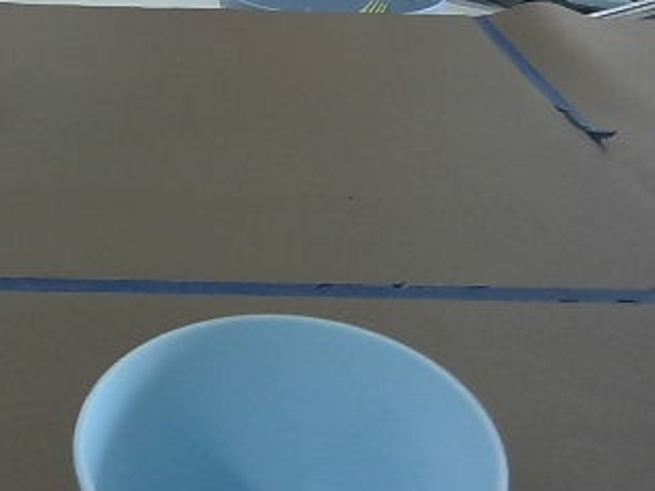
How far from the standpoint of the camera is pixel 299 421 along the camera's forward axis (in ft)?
0.702

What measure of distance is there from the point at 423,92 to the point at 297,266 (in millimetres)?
229

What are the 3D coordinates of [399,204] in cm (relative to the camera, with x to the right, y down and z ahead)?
(3.3, -1.9, 45.2)

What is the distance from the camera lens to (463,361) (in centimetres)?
34.7

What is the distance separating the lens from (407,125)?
0.538 metres

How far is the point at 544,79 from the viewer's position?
62.2cm

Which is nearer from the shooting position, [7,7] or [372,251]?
[372,251]

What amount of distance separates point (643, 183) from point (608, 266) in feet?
0.314

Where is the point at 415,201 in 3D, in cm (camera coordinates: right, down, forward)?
(4.0, -2.0, 45.6)

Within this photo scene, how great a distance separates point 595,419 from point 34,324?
0.193 metres

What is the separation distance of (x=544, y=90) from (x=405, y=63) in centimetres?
8.9

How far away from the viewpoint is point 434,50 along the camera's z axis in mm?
660

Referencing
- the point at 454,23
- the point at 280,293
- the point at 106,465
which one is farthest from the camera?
the point at 454,23

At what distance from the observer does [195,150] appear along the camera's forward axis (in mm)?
488

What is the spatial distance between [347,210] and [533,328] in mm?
108

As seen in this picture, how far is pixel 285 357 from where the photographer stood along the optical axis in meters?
0.209

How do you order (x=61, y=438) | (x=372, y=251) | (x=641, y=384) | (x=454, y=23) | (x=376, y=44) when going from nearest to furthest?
(x=61, y=438)
(x=641, y=384)
(x=372, y=251)
(x=376, y=44)
(x=454, y=23)

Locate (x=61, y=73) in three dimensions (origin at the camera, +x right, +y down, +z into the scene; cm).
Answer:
(-16.3, -10.5, 57.3)

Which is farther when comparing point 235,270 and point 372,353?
point 235,270

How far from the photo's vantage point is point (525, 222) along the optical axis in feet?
1.461

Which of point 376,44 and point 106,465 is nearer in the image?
point 106,465

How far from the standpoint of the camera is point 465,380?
33.8 centimetres

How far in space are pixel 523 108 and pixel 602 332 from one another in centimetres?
23.2
